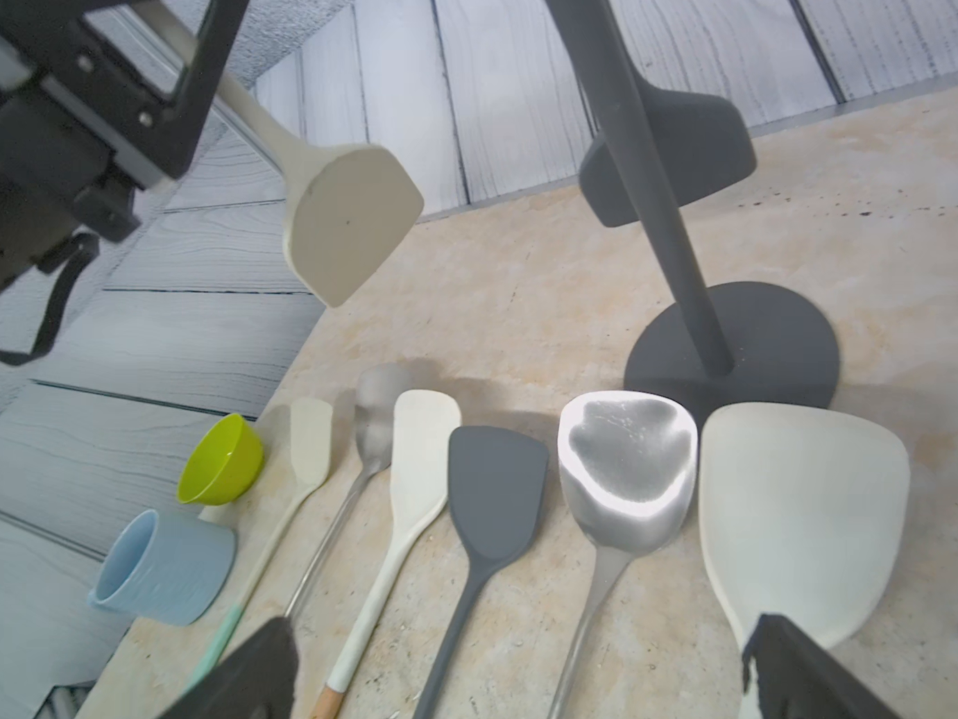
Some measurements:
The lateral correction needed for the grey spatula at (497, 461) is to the left.
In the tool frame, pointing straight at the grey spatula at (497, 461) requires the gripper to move down.
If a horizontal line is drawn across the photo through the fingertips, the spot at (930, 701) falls below it.
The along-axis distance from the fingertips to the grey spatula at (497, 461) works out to 21 cm.
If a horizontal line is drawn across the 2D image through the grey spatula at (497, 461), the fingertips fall below it.
